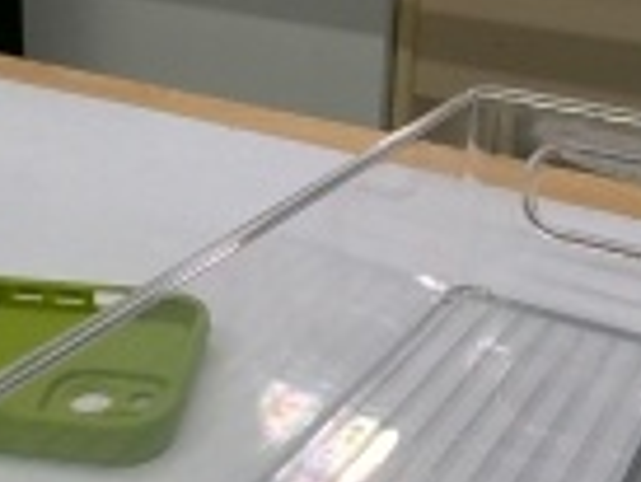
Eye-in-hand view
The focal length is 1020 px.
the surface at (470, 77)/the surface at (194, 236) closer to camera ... the surface at (194, 236)
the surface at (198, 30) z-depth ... 174.5 cm
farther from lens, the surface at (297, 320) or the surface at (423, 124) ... the surface at (423, 124)
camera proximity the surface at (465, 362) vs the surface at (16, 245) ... the surface at (465, 362)
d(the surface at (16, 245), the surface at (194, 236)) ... 6.7 cm
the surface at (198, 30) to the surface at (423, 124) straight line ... 150.0 cm
